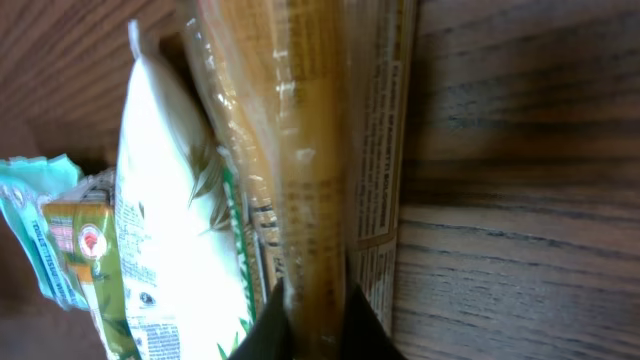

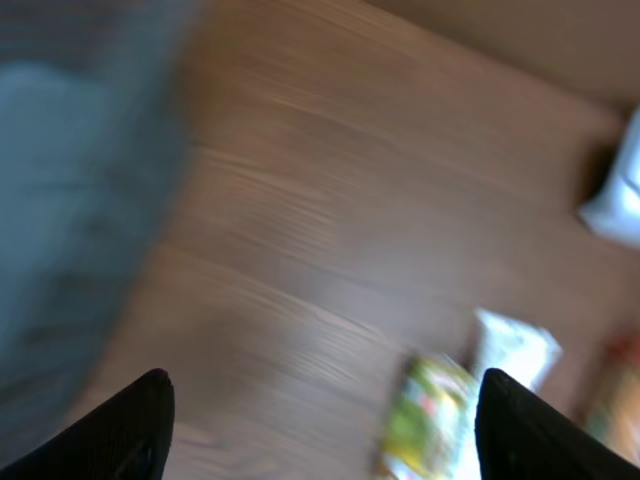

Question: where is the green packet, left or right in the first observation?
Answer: left

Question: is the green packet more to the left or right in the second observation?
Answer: right

